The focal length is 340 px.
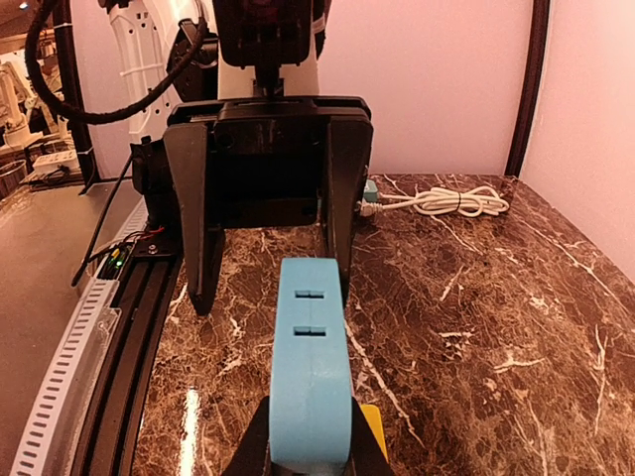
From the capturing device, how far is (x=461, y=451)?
0.746ft

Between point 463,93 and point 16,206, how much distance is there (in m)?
1.05

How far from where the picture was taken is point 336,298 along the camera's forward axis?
85mm

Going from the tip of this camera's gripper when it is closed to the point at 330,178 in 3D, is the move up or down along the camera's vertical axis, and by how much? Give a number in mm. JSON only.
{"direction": "up", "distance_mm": 75}

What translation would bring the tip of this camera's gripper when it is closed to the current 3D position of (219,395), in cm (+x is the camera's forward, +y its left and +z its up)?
(18.6, 8.1, -9.0)

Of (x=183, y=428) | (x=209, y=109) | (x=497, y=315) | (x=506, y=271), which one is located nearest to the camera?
(x=209, y=109)

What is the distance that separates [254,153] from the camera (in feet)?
0.51

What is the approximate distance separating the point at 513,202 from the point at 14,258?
0.93 metres

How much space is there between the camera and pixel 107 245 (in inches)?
18.33

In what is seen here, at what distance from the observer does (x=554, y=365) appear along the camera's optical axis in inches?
11.29

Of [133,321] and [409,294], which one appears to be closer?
[133,321]

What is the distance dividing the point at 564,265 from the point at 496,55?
1.608 feet

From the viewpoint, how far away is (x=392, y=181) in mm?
656

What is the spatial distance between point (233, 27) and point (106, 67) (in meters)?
0.63

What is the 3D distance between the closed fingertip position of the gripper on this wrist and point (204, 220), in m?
0.08

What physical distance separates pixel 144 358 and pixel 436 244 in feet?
1.35

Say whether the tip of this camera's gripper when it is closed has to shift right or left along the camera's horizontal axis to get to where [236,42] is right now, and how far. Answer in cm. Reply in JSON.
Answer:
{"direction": "left", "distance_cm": 3.0}

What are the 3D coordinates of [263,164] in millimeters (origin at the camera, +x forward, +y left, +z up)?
(164, 22, 37)

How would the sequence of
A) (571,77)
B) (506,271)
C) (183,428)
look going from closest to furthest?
1. (183,428)
2. (506,271)
3. (571,77)

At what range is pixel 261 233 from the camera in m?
0.50

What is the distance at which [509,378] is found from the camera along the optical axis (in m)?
0.28

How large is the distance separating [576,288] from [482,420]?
0.29 metres

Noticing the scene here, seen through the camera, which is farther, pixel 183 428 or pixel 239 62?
pixel 183 428

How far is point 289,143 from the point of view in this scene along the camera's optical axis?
153 millimetres

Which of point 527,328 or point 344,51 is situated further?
point 344,51

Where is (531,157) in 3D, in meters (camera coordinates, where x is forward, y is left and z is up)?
(0.695, -0.548, 0.201)

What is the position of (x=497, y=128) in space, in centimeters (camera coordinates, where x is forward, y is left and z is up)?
(70.9, -46.0, 26.9)
